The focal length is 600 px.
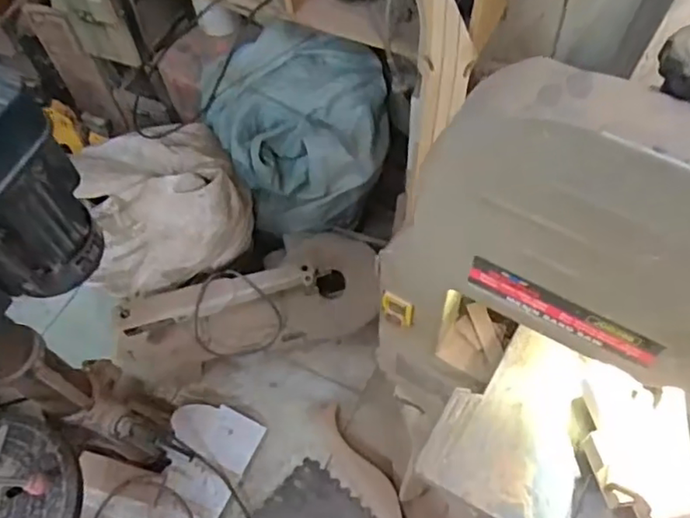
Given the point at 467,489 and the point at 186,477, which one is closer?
the point at 467,489

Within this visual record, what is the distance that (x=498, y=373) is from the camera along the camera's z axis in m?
0.626

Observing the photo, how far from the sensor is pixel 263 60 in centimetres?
136.8

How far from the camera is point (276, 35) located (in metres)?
1.356

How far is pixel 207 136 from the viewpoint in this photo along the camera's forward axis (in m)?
1.393

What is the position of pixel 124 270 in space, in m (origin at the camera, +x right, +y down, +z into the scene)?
(-0.487, 0.025, 1.338)

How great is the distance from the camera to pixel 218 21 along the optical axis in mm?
1489

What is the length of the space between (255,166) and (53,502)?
72.6 centimetres

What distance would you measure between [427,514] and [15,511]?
0.746 m

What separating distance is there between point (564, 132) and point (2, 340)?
2.514 feet

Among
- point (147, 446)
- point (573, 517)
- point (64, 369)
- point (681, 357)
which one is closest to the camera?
point (681, 357)

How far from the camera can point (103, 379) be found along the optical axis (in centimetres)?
101.5

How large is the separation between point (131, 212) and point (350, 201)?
1.598ft

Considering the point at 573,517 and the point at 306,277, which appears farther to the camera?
the point at 306,277

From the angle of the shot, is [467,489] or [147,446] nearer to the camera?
[467,489]

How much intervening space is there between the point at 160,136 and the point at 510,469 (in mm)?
1014

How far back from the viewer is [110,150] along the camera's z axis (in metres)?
1.324

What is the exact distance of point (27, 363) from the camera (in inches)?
32.18

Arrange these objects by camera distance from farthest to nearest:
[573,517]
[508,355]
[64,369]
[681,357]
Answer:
[64,369] > [508,355] > [573,517] > [681,357]

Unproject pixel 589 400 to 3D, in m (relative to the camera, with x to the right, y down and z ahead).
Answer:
(0.243, 0.141, 0.588)

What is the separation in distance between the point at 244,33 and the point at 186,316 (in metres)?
0.639

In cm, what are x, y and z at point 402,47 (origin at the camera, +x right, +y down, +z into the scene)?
(10.3, -38.1, 108.0)

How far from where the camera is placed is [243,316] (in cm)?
135.6
